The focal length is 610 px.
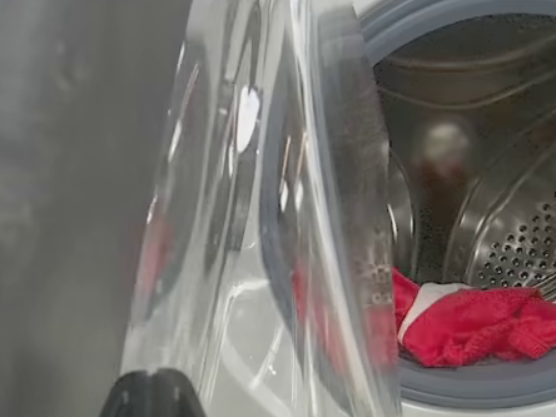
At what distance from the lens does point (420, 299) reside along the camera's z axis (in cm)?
60.4

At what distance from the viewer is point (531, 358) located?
55.4 centimetres

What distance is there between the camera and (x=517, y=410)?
53.2 cm

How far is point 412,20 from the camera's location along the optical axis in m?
0.473
